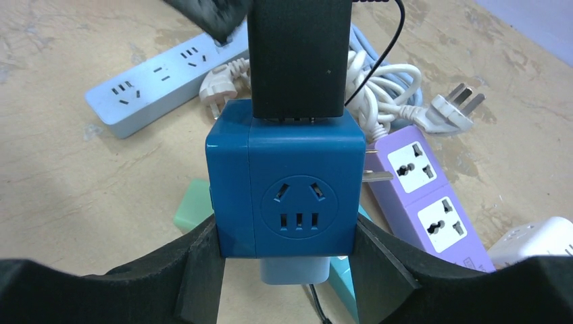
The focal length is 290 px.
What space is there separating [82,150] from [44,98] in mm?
71

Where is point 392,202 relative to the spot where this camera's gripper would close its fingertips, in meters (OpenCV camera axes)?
(0.081, 0.003, 0.083)

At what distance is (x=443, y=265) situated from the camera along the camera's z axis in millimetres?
77

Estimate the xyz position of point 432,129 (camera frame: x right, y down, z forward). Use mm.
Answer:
(110, -29, 229)

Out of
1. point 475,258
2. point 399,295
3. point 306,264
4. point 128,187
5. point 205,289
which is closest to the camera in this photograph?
point 399,295

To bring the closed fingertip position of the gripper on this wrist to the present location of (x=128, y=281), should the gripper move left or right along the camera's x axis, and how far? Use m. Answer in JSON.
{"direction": "left", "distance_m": 0.030}

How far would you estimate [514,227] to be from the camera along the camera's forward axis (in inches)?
10.64

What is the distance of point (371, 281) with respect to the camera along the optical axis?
10.2 cm

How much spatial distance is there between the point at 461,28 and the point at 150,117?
42.1cm

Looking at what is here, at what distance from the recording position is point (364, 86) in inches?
9.01

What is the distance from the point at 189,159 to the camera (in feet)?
0.869

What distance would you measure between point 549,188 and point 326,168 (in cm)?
33.5

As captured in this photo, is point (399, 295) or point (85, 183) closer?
point (399, 295)

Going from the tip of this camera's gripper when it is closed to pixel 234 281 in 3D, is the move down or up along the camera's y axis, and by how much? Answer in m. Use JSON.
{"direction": "down", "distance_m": 0.064}

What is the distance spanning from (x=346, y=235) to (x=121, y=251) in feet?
0.624

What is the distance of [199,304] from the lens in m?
0.097

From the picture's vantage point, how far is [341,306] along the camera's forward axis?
0.231 meters

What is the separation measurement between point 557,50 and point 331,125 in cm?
51.3

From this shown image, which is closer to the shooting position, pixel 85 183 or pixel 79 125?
pixel 85 183

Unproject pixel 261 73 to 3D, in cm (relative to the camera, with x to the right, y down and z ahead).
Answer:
(-1.0, -3.1, 9.8)

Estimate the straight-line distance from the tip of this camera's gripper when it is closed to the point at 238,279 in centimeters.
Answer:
11.0

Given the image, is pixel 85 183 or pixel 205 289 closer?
pixel 205 289

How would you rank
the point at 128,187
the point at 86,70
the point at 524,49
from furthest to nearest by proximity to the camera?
the point at 524,49
the point at 86,70
the point at 128,187

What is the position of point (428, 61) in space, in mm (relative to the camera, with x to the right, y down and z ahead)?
(172, -133, 368)

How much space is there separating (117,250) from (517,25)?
1.923 ft

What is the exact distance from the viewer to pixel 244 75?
30.2cm

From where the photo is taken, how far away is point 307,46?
93mm
